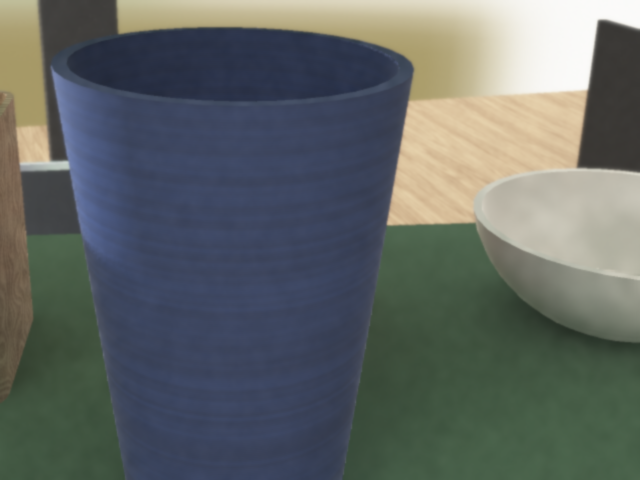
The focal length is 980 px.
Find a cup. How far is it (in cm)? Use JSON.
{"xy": [232, 238], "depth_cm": 18.1}
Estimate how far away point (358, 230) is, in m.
0.19
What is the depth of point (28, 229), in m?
1.18
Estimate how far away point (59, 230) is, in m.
1.19
